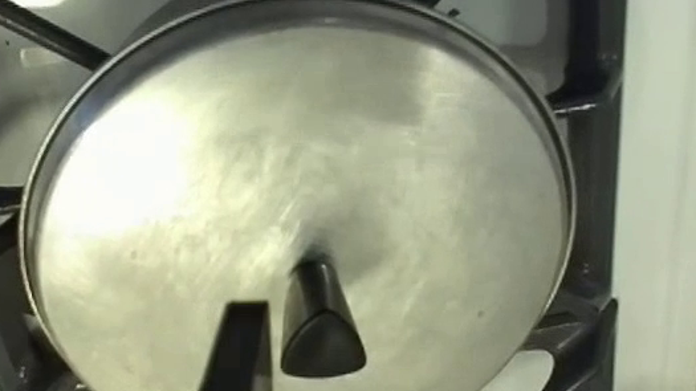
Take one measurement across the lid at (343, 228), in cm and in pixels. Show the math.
True size ≈ 15.5 cm
Edges: (44, 138), (554, 292)
Size in pixels = √((554 - 44)² + (292 - 138)²) = 533 px
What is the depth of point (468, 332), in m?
0.299
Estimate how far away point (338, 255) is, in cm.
27.3
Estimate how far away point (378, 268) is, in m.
0.279
